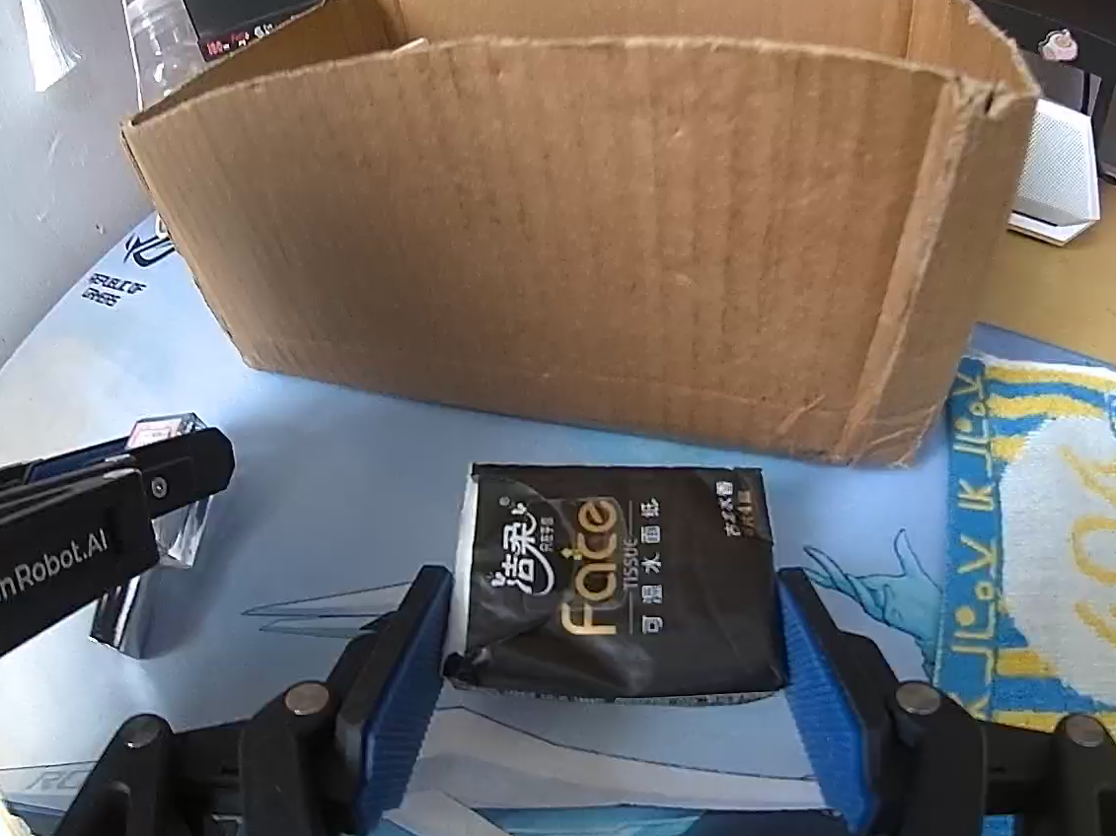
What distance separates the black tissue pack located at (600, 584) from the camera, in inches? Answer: 4.3 inches
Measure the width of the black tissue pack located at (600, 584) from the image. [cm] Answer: 6.0 centimeters
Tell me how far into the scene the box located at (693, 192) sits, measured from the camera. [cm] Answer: 9.5 centimeters
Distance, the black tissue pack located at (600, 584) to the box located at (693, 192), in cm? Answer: 7.1 centimeters
